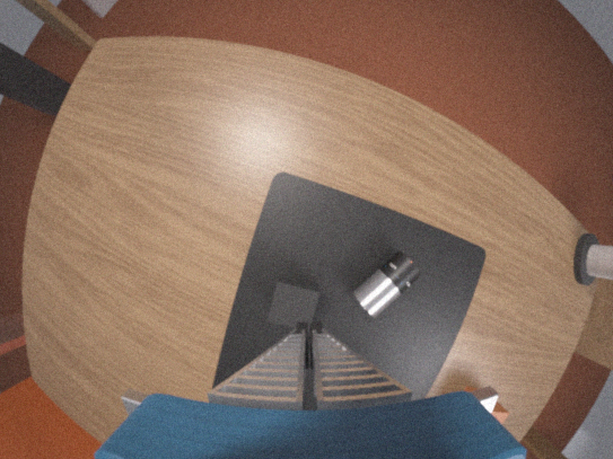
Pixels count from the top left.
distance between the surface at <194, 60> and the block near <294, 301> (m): 0.31
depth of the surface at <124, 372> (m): 0.25
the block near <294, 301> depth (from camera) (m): 0.21
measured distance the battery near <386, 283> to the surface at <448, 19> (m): 2.01
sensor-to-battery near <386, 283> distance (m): 0.22
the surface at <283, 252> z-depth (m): 0.25
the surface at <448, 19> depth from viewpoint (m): 1.13
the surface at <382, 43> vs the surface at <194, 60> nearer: surface at <194, 60>
